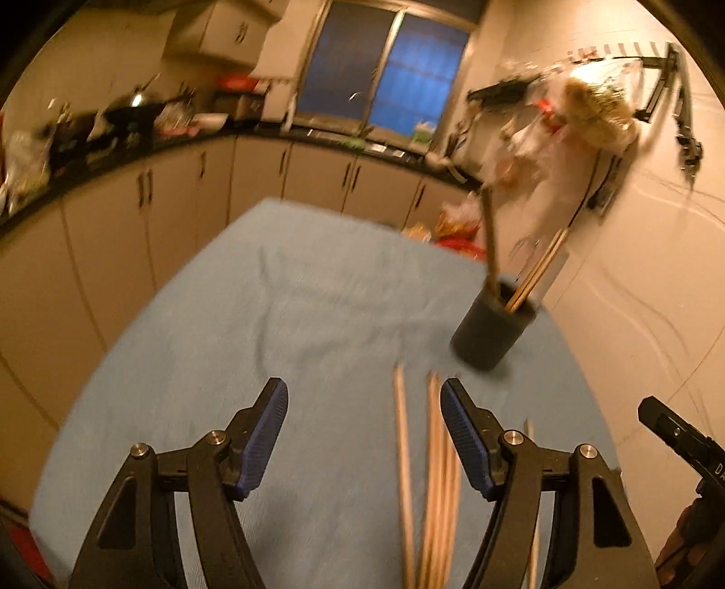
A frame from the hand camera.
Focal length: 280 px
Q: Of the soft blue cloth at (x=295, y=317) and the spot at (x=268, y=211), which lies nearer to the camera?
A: The soft blue cloth at (x=295, y=317).
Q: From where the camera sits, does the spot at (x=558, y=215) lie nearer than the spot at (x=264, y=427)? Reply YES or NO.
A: NO.
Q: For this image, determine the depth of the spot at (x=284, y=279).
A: 363 mm.
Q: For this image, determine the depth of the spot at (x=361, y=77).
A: 1466 mm.
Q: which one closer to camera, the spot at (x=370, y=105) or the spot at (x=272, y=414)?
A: The spot at (x=272, y=414).
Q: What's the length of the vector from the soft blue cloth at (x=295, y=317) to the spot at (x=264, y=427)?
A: 239 mm.
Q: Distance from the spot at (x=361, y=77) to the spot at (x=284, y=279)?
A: 1963 mm.
